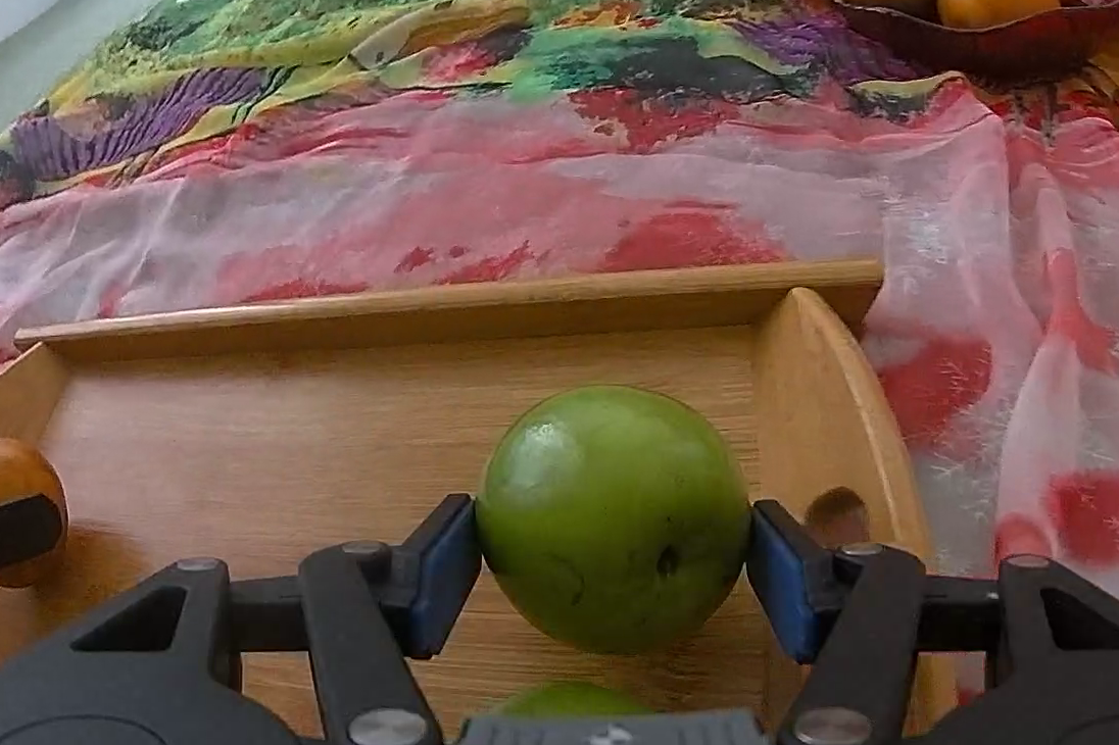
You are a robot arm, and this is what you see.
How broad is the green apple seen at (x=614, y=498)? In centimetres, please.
Roughly 4.6 centimetres.
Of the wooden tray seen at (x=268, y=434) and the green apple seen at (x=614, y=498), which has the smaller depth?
That would be the green apple.
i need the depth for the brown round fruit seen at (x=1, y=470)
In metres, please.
It's about 0.184 metres away.
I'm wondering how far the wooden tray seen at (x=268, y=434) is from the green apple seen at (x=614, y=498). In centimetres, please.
Roughly 17.2 centimetres in a straight line.
